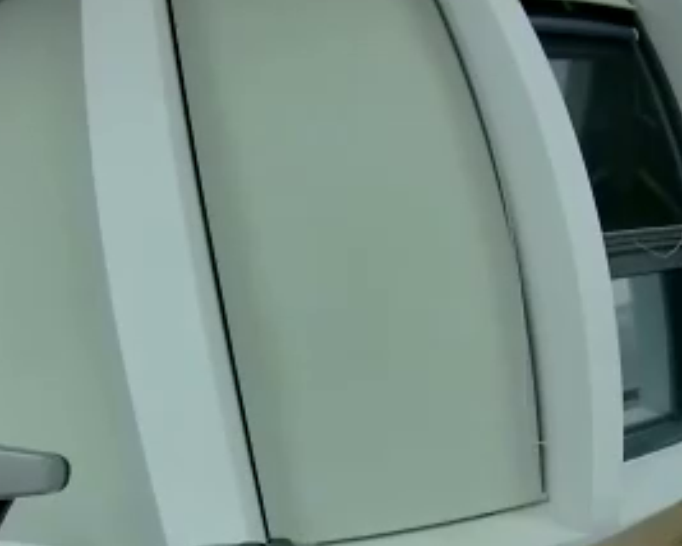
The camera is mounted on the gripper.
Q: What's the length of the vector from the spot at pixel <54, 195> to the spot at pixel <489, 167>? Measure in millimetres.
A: 1196 millimetres
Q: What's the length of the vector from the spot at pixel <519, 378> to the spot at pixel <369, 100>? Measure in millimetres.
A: 823 millimetres
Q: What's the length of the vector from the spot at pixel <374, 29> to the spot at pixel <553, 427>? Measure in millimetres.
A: 1167 millimetres
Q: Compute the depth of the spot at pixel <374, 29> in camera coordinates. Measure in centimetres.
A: 107.1 centimetres
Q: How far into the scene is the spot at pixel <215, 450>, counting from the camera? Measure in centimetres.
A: 73.4 centimetres
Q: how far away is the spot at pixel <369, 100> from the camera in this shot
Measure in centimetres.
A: 103.4 centimetres
